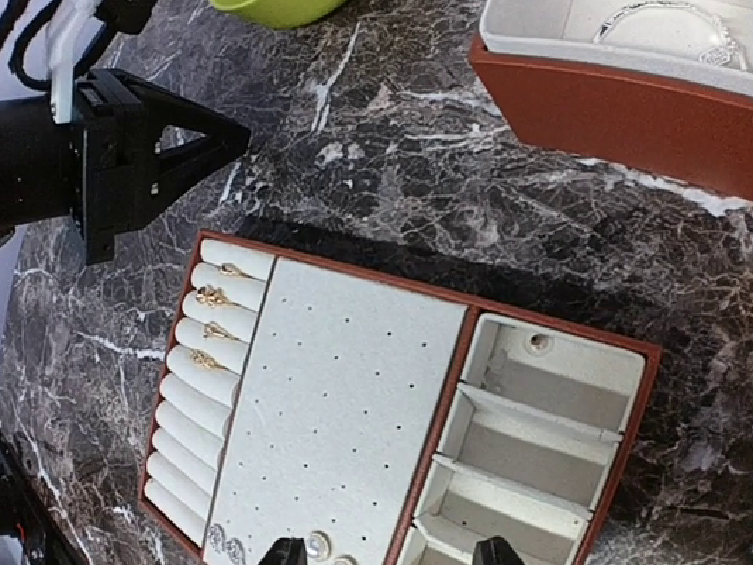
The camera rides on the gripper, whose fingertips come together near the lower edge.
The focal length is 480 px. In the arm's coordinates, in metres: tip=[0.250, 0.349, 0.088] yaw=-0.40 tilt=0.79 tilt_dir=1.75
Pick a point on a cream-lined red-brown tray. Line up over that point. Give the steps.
Cream-lined red-brown tray: pixel (390, 420)
Where the gripper would land: (494, 499)
Error right in the image ≈ -0.030 m
Error up in the image ≈ 0.028 m
Image right, in the arm's axes = (cos(yaw), sin(yaw)) = (cos(-0.40), sin(-0.40)) = (0.921, -0.389)
Image up, in the arm's axes = (-sin(yaw), cos(yaw)) = (0.389, 0.921)
Move = error right · image right + error up · image up = -0.030 · (0.921, -0.389) + 0.028 · (0.389, 0.921) = (-0.017, 0.037) m
New position = tip + move = (0.250, 0.349) + (-0.017, 0.037) = (0.233, 0.386) m
Length of the move = √((-0.017)² + 0.037²) = 0.041 m
Lined up already (within 0.02 m)? 0.041 ≥ 0.02, so no
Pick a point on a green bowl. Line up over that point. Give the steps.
Green bowl: pixel (268, 0)
Where the gripper would land: (494, 499)
Error right in the image ≈ -0.082 m
Error up in the image ≈ 0.225 m
Image right, in the arm's axes = (cos(yaw), sin(yaw)) = (cos(-0.40), sin(-0.40)) = (0.921, -0.389)
Image up, in the arm's axes = (-sin(yaw), cos(yaw)) = (0.389, 0.921)
Move = error right · image right + error up · image up = -0.082 · (0.921, -0.389) + 0.225 · (0.389, 0.921) = (0.012, 0.239) m
New position = tip + move = (0.250, 0.349) + (0.012, 0.239) = (0.262, 0.588) m
Length of the move = √(0.012² + 0.239²) = 0.239 m
Lined up already (within 0.02 m)? 0.239 ≥ 0.02, so no
